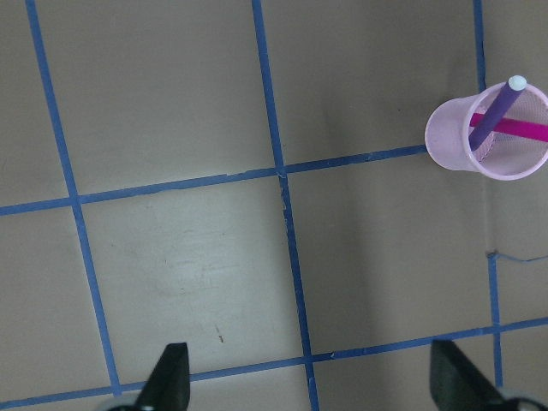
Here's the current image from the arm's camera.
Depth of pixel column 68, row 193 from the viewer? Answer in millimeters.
I'd say 455 millimetres.
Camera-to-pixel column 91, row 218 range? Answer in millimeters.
Around 461 millimetres.
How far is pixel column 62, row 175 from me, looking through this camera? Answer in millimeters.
It's 452 millimetres away.
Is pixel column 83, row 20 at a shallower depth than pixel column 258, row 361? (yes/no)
Yes.
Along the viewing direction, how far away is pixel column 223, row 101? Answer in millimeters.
About 446 millimetres from the camera.
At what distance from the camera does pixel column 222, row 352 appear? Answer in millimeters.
492 millimetres or so.
